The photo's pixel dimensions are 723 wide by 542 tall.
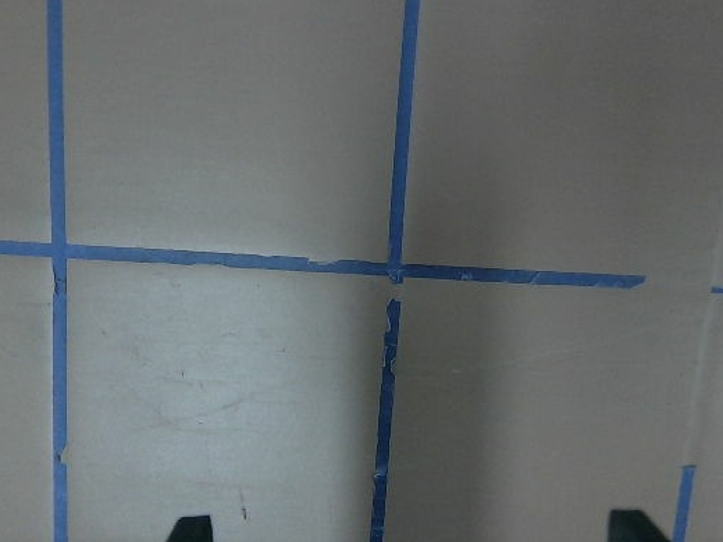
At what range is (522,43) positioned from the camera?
45.8 centimetres

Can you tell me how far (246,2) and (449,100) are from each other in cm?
15.5

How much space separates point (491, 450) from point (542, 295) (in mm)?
126

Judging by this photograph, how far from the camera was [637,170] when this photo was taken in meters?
0.472

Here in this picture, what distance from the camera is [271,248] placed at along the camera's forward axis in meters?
0.467

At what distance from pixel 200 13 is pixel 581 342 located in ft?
1.185

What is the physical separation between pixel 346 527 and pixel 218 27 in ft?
1.245

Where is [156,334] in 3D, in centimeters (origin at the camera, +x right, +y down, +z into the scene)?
(-15.0, 4.6, 47.0)

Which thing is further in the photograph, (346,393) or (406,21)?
(346,393)

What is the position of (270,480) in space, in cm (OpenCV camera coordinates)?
(-7.0, 16.0, 48.7)

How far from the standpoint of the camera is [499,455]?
49.3 cm

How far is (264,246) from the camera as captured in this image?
1.530 ft

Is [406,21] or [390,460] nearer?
[406,21]

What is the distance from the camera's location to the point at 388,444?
1.600 feet

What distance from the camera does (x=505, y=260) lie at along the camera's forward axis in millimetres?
475

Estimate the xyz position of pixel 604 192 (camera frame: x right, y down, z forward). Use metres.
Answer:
(0.176, -0.057, 0.473)

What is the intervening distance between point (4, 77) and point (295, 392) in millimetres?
300

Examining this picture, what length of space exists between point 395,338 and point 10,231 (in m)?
0.287

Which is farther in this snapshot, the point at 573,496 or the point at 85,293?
the point at 573,496

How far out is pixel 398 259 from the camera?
47.2cm

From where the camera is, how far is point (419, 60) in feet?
1.497
